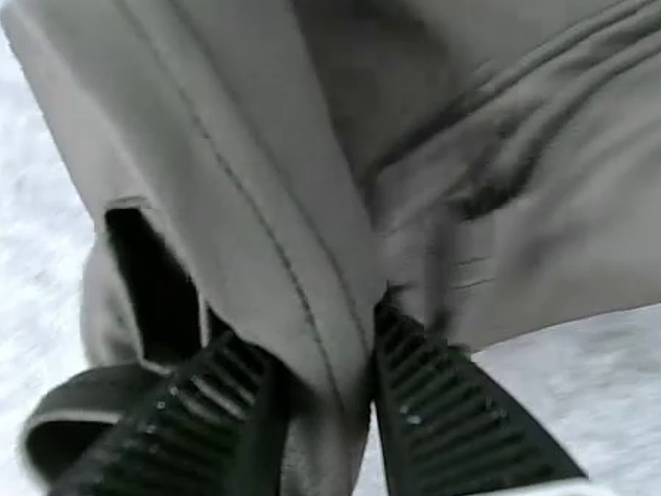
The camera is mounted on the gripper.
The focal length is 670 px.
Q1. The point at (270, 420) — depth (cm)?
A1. 10.2cm

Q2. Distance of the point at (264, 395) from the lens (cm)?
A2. 10.1cm

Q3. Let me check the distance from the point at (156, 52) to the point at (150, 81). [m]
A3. 0.004m

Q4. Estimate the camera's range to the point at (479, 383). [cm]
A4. 9.9cm

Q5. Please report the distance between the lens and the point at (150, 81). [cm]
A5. 9.5cm

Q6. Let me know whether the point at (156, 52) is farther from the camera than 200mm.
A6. No

